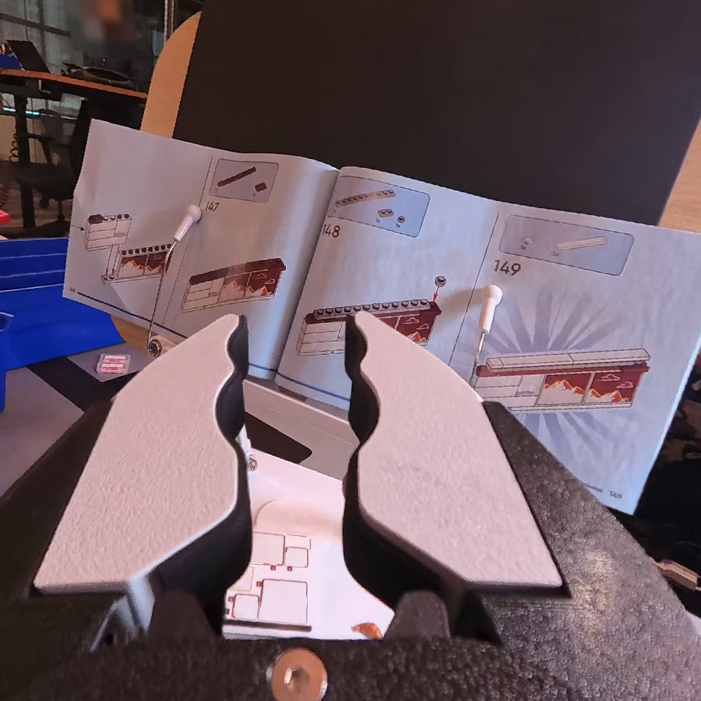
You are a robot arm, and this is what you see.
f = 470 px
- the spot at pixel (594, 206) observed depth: 23 centimetres
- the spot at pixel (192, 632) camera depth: 5 centimetres
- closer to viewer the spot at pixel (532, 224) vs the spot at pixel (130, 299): the spot at pixel (532, 224)
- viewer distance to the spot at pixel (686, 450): 176 centimetres
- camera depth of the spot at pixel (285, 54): 28 centimetres
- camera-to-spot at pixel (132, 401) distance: 9 centimetres
